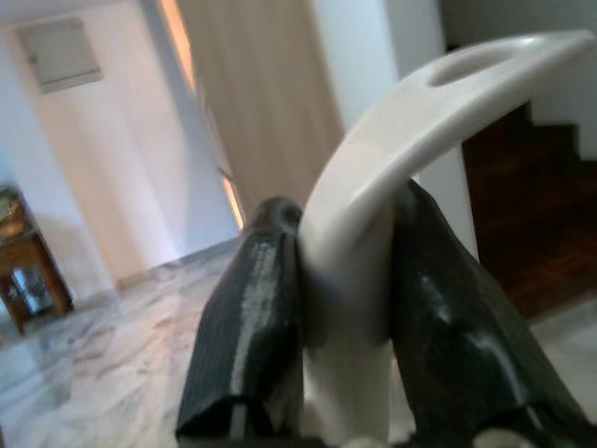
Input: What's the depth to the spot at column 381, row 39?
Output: 92.1 cm.
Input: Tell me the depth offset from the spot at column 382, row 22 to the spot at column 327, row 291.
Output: -83.0 cm.
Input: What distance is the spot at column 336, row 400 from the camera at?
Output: 8.7 cm.
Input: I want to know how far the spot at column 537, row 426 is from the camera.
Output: 8.2 cm.
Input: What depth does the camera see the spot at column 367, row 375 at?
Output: 8.3 cm.
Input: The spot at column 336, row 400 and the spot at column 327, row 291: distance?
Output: 3.4 cm.
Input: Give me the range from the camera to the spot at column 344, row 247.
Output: 6.5 cm.
